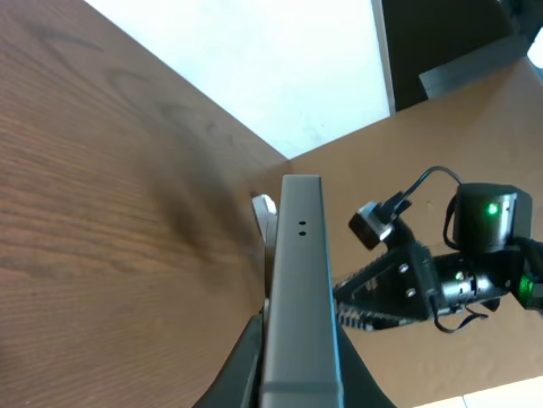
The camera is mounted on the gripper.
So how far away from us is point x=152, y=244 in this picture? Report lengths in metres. 0.437
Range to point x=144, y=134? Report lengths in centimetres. 50.6
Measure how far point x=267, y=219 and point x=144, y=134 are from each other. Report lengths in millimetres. 324
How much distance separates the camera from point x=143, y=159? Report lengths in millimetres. 482
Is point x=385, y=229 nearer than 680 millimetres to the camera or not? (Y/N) Y
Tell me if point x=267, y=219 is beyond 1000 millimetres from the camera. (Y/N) N
